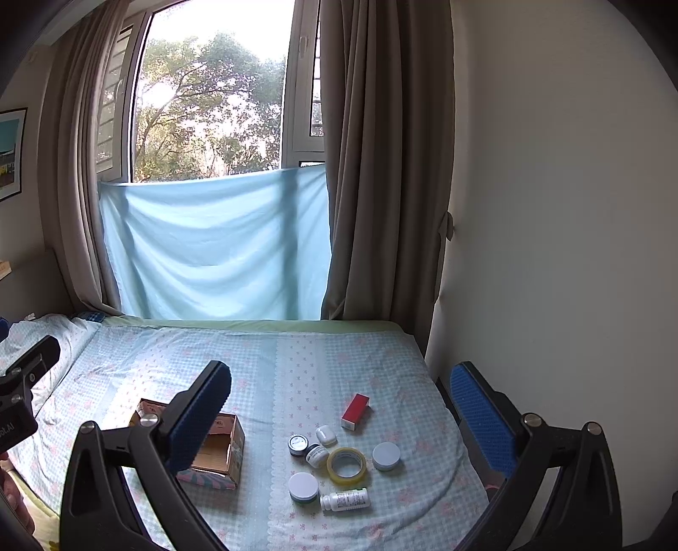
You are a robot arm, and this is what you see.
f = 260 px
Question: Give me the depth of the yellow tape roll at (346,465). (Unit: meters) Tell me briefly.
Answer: It's about 0.552 m away.

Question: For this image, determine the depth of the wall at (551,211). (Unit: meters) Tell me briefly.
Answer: Around 0.463 m.

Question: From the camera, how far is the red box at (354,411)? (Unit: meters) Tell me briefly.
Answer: 0.670 m, roughly.

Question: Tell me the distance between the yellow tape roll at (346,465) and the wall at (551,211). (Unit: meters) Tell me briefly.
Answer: It comes to 0.821 m.

